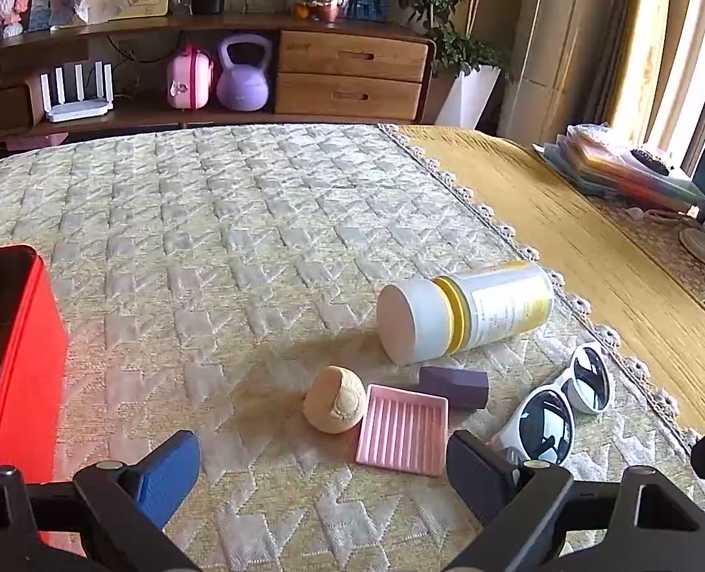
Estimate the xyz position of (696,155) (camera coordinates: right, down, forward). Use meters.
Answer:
(1.405, -0.558, 1.562)

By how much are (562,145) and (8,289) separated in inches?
25.80

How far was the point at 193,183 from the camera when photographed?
41.3 cm

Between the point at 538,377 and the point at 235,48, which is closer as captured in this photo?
the point at 538,377

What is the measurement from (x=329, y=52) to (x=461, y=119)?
554 millimetres

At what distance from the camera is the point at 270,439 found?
0.221 meters

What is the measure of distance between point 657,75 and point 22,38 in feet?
7.340

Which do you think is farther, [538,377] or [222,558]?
[538,377]

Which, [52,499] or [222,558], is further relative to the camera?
[222,558]

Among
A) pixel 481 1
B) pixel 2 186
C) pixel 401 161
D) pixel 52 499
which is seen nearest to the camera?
pixel 52 499

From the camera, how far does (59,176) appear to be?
1.278ft

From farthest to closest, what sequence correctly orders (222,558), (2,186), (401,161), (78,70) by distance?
1. (78,70)
2. (401,161)
3. (2,186)
4. (222,558)

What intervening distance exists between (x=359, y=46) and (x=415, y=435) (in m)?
1.513

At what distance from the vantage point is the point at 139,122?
144.7 cm

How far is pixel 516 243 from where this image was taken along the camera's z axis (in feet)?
1.337

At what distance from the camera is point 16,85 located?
48.26 inches

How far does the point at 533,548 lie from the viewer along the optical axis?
0.210 ft

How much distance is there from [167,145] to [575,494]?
49.6 centimetres

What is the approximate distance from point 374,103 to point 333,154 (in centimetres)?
120.4

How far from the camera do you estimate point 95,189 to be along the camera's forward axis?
38.8 centimetres

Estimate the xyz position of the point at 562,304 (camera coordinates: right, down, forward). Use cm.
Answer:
(16.0, 1.2, 34.5)

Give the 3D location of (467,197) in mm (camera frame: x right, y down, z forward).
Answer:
(114, -87, 465)

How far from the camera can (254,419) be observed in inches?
9.00
